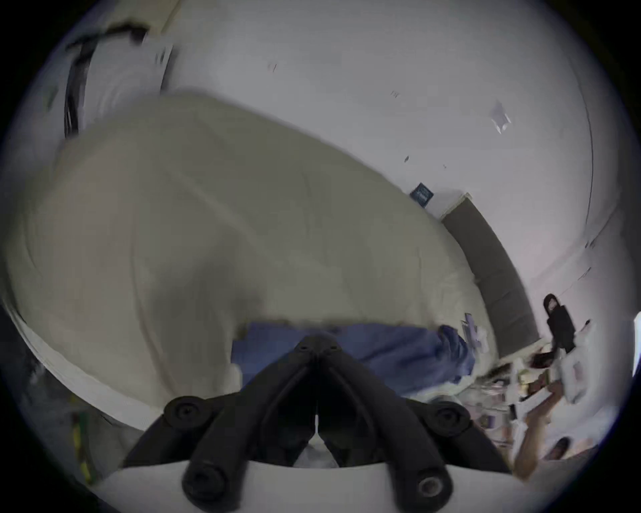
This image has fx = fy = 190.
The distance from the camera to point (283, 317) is 9.2 inches.
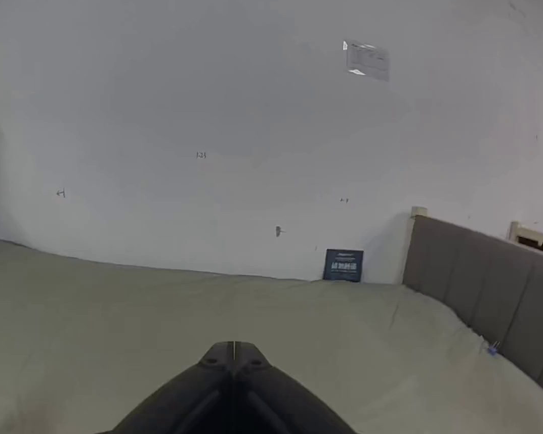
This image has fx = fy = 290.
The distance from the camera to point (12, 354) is 15.0 inches.
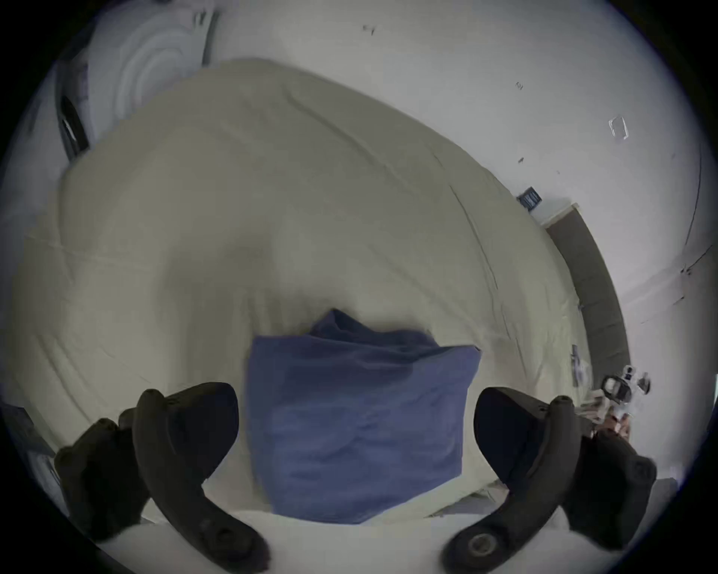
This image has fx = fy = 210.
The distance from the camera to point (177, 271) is 6.4 inches.
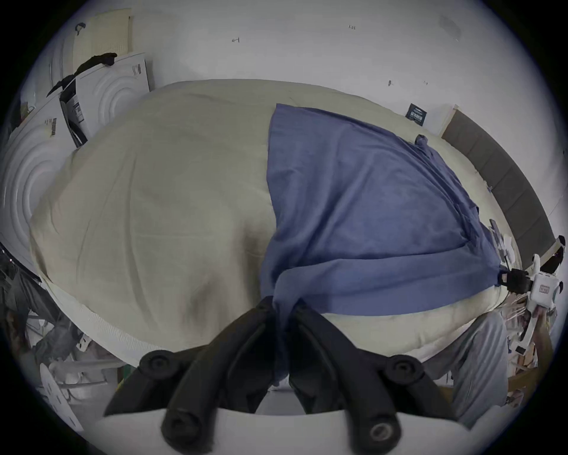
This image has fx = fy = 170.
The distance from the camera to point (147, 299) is 4.5 inches.
